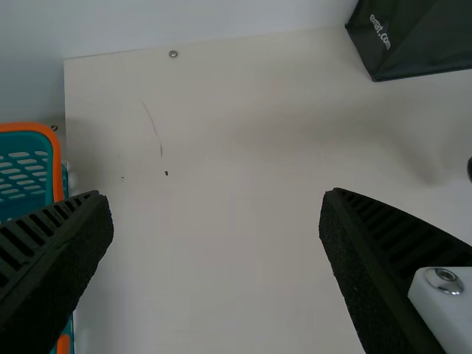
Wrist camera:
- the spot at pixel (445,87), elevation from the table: 0 millimeters
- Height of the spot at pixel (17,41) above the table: 43 millimeters
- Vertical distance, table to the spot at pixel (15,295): 297 millimeters
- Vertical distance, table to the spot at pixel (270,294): 0 millimeters
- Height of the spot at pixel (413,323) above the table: 304 millimeters
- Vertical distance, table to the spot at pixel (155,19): 52 millimeters
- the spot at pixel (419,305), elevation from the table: 303 millimeters
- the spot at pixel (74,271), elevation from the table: 277 millimeters
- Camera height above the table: 370 millimeters
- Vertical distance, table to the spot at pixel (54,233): 282 millimeters
